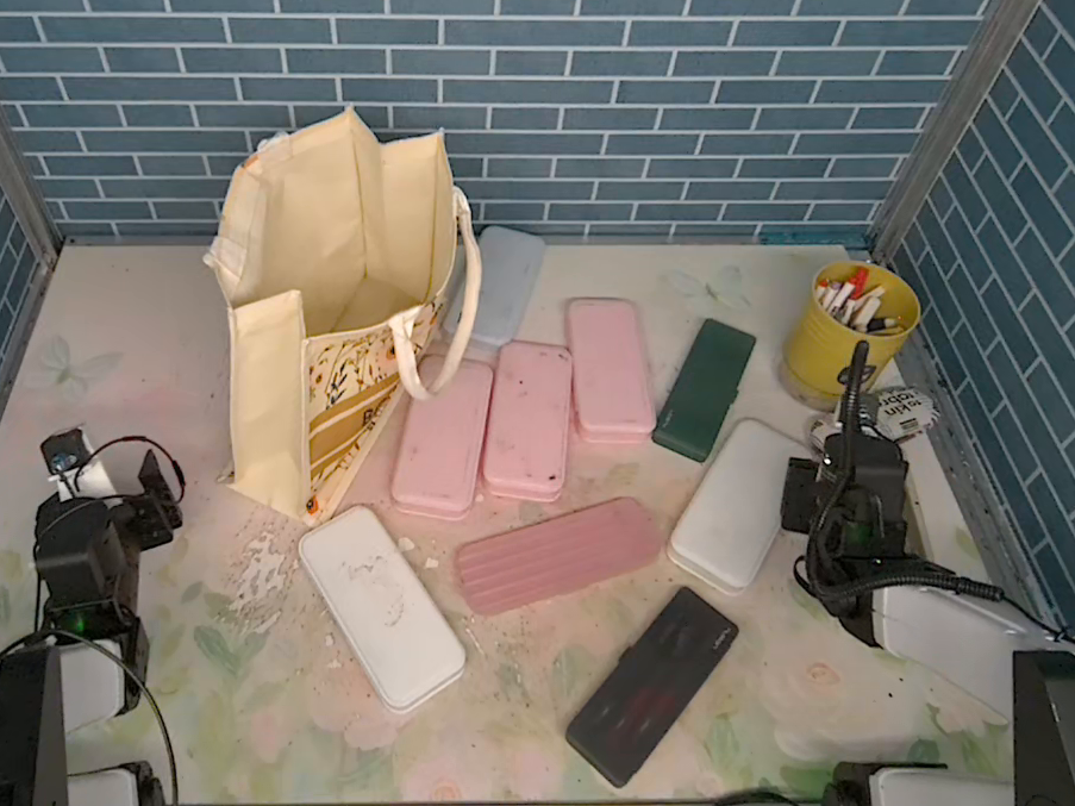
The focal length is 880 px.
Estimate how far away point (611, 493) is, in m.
0.985
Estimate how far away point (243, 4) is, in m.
0.993
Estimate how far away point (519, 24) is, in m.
1.012
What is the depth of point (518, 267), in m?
1.176
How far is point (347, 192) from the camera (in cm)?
101.6
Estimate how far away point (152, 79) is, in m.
1.069
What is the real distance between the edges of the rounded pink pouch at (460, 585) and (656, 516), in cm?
22.9
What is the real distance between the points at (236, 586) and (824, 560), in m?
0.568
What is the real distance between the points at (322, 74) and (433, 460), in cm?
48.2
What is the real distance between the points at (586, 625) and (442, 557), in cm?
16.3
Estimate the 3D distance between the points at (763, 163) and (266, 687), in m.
0.890
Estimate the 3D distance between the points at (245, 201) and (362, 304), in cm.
30.0
